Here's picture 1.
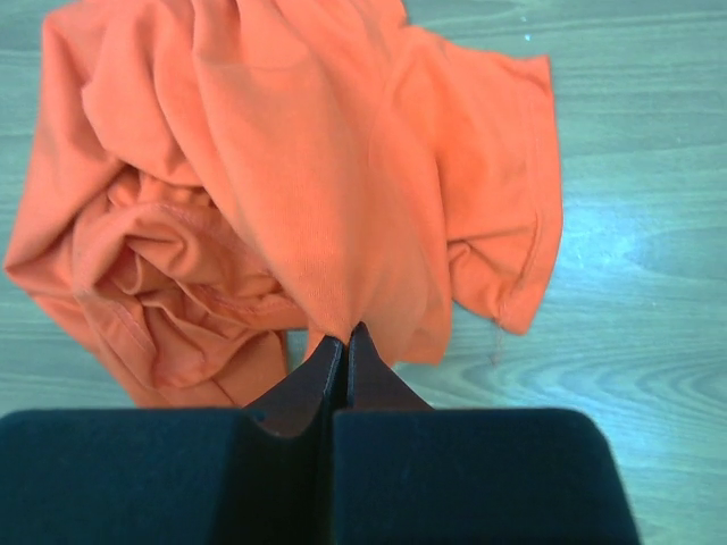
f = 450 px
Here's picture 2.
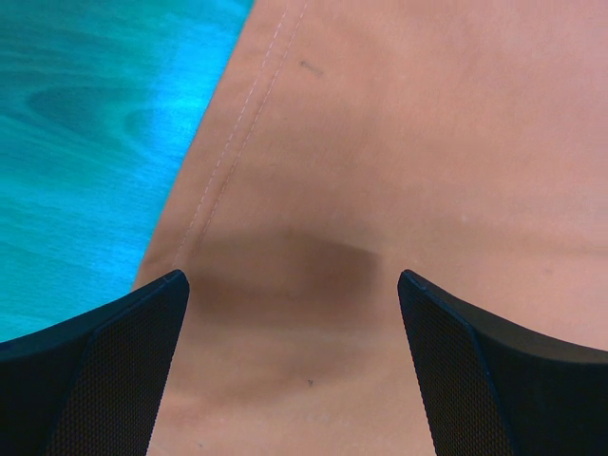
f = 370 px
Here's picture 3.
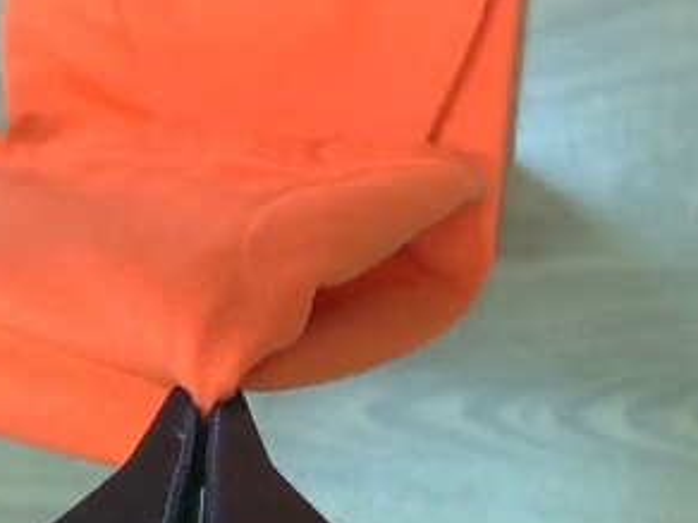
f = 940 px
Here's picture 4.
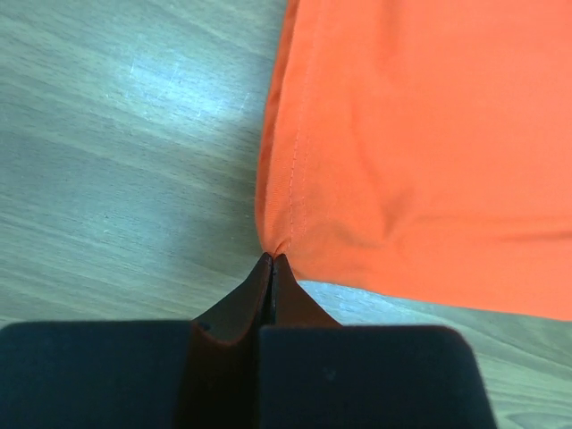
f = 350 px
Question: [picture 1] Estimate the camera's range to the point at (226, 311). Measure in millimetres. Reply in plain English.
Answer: Around 247 millimetres.

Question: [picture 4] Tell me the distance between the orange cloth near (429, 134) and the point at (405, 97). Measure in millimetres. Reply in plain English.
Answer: Around 22 millimetres, point to point.

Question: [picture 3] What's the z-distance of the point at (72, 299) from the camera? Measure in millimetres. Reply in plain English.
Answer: Roughly 171 millimetres.

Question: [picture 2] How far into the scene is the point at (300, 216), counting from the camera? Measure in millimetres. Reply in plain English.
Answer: Somewhere near 158 millimetres.

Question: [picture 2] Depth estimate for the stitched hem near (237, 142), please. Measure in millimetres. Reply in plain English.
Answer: 150 millimetres or so.

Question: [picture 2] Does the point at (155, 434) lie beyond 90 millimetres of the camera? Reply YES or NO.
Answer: YES.

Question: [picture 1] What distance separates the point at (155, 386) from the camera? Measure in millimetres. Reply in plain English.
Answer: About 250 millimetres.

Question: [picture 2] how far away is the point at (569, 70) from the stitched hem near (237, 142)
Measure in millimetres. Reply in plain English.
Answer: They're about 141 millimetres apart.

